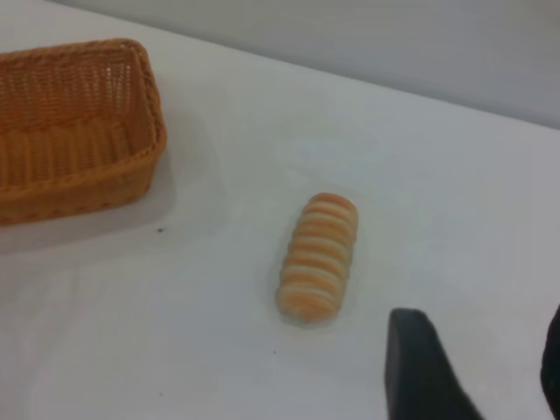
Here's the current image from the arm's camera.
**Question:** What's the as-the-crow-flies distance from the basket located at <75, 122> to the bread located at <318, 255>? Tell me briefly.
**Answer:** Roughly 33.2 centimeters in a straight line.

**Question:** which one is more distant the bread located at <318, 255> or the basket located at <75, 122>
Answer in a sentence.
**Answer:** I think the basket.

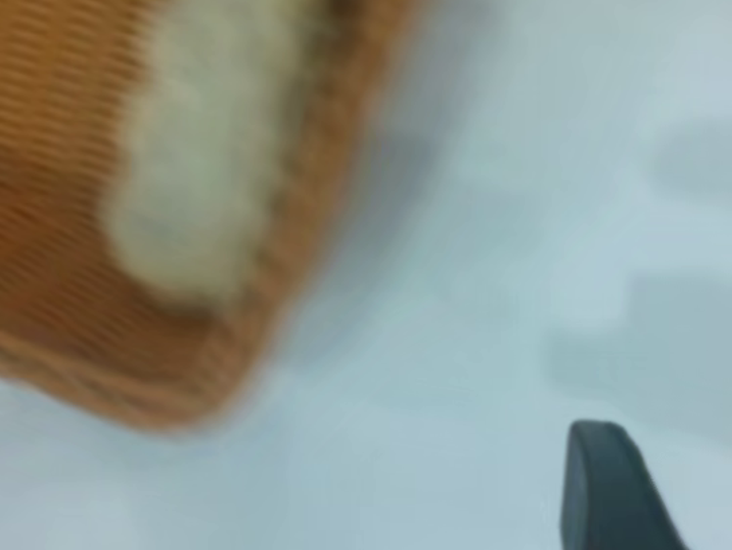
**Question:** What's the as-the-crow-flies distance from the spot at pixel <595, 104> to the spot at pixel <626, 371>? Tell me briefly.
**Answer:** Roughly 9.8 centimeters in a straight line.

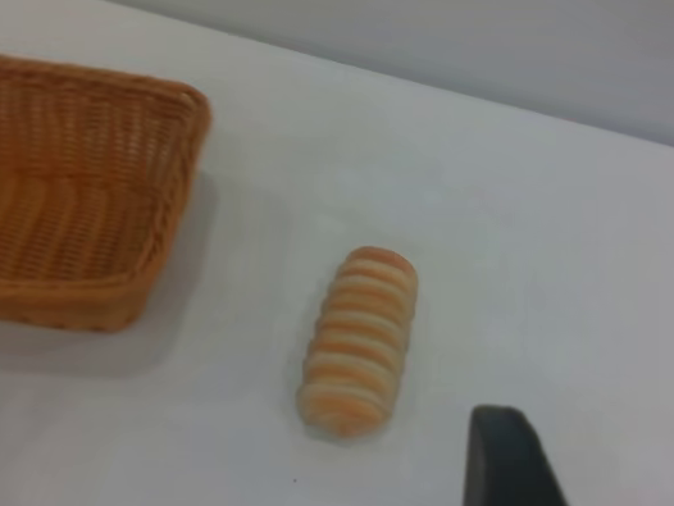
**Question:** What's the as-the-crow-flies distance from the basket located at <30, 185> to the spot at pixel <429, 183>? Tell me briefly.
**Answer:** Roughly 32.4 centimeters in a straight line.

